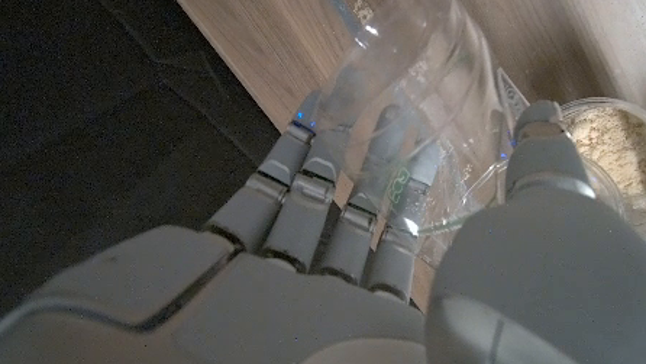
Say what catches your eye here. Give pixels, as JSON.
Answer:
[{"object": "cup", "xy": [412, 86]}]

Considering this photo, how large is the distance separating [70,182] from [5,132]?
8.0 cm

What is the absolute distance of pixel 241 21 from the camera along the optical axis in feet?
1.91

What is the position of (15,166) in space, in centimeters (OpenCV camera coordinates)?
(-36.1, -1.5, 45.1)

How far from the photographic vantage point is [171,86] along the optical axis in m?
0.60

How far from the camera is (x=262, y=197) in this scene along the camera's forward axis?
0.11m

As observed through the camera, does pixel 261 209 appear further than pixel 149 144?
No

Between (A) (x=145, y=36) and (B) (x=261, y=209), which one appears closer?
(B) (x=261, y=209)

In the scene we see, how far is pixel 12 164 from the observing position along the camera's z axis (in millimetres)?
450

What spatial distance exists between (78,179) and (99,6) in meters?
0.27

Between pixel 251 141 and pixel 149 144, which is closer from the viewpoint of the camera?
pixel 149 144

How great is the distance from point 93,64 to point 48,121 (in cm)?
10.5

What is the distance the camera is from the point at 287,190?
116 millimetres

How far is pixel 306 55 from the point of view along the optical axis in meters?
0.54

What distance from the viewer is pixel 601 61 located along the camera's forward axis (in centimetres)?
31.6

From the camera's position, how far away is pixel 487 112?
10.0cm

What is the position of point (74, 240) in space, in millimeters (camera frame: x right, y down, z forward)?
(-302, 69, 452)

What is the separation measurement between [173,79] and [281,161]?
557 millimetres
